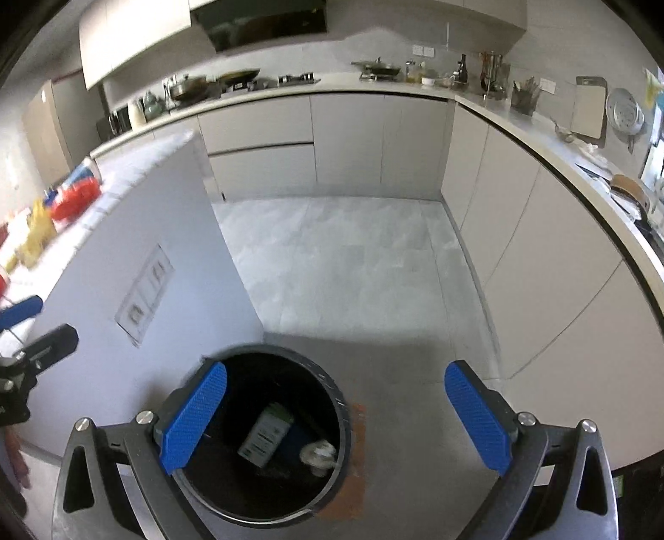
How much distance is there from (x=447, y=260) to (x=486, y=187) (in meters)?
0.46

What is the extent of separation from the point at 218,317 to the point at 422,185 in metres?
1.42

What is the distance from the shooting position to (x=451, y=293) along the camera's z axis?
1108mm

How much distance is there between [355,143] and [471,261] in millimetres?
910

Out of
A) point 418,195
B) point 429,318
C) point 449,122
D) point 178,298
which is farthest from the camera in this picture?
point 418,195

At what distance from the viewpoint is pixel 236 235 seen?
58.73 inches

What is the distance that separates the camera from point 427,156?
1382 mm

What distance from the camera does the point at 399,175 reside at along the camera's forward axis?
1508mm

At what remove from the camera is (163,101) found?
1.51m

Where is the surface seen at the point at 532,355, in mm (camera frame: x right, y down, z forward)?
(608, 248, 585)

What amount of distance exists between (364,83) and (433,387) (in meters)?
1.54

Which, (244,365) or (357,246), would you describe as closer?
(244,365)

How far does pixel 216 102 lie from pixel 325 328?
1421mm

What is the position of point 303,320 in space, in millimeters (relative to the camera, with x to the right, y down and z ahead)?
(-118, 208, 1067)

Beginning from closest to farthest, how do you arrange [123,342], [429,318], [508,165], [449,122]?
[123,342], [508,165], [429,318], [449,122]

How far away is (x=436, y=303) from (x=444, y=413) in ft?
1.60

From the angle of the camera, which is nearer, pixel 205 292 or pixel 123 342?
pixel 123 342

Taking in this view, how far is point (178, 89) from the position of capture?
1.26 m

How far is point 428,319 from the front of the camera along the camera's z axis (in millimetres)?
1028

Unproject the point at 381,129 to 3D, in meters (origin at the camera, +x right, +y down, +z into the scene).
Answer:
(0.277, -0.798, 1.301)

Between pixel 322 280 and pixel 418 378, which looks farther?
pixel 322 280

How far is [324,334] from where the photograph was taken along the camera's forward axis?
101.5 centimetres

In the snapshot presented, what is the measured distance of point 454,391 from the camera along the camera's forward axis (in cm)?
9.1
